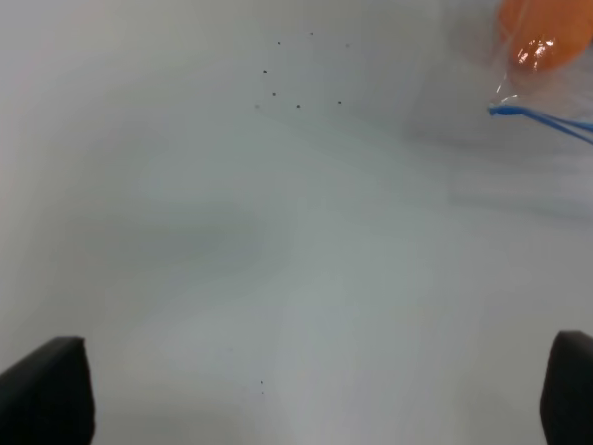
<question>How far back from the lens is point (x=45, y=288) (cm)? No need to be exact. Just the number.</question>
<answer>42</answer>
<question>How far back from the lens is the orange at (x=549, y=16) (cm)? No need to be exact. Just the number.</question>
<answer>48</answer>
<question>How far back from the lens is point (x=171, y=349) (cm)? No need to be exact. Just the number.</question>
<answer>40</answer>
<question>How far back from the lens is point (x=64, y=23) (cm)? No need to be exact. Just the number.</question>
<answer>54</answer>
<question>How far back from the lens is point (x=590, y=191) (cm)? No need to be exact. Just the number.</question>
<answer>47</answer>
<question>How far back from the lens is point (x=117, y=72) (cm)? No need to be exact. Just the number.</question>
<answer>52</answer>
